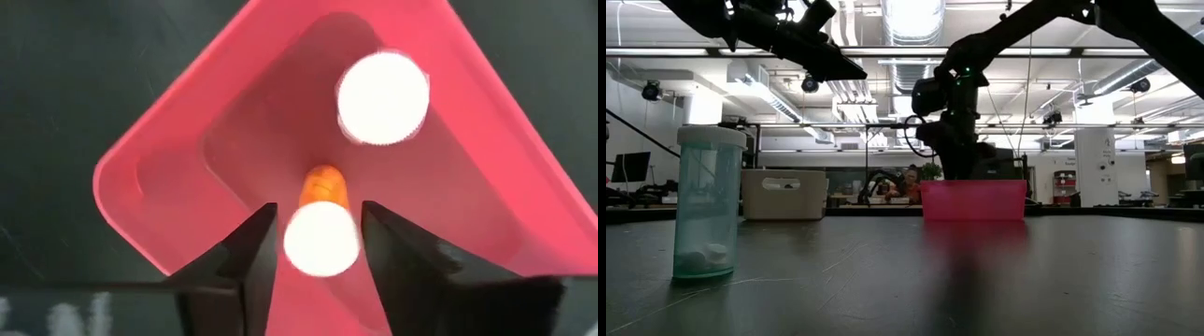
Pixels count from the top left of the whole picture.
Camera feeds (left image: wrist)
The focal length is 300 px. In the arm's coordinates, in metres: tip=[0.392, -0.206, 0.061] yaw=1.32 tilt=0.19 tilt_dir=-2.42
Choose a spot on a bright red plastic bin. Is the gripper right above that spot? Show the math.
Bright red plastic bin: at (234, 177)
Where the gripper would land: (327, 217)
Gap right in the image ≈ -0.055 m
Gap up in the image ≈ -0.004 m
Image right, in the arm's axes = (cos(yaw), sin(yaw)) = (cos(1.32), sin(1.32)) = (0.248, 0.969)
Image up, in the arm's axes = (-sin(yaw), cos(yaw)) = (-0.969, 0.248)
Move = gap right × image right + gap up × image up = -0.055 × (0.248, 0.969) + (-0.004) × (-0.969, 0.248) = (-0.010, -0.054) m
Goal = tip + move = (0.392, -0.206) + (-0.010, -0.054) = (0.382, -0.260) m
Length of the move = √((-0.010)² + (-0.054)²) = 0.055 m
Lined up (within 0.02 m)? 0.055 ≥ 0.02, so no
